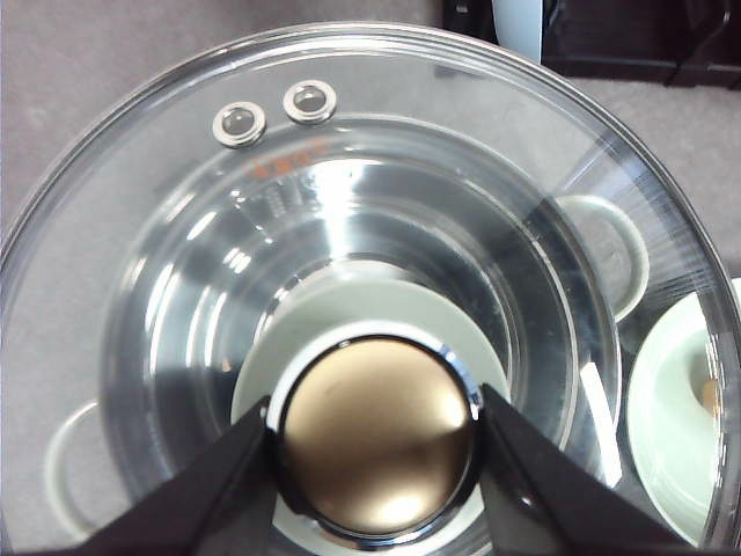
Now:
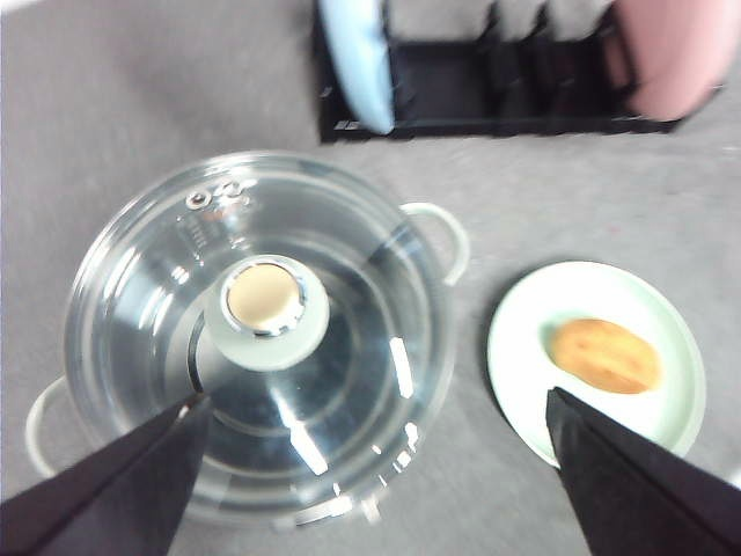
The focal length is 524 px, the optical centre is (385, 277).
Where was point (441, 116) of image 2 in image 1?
[602, 51]
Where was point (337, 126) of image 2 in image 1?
hidden
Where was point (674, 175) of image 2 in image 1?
out of view
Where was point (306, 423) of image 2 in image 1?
hidden
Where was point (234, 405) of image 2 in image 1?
hidden
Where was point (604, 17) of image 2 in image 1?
out of view
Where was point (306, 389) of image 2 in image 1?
hidden
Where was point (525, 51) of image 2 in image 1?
out of view
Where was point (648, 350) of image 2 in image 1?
out of view
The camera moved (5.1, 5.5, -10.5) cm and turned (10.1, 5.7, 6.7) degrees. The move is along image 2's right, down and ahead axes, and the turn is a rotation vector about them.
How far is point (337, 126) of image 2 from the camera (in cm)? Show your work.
Match in image 1: hidden, so can't triangulate
Estimated depth ≈ 53.3 cm
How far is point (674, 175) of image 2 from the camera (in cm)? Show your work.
Match in image 1: out of view, so can't triangulate
Estimated depth ≈ 59.5 cm
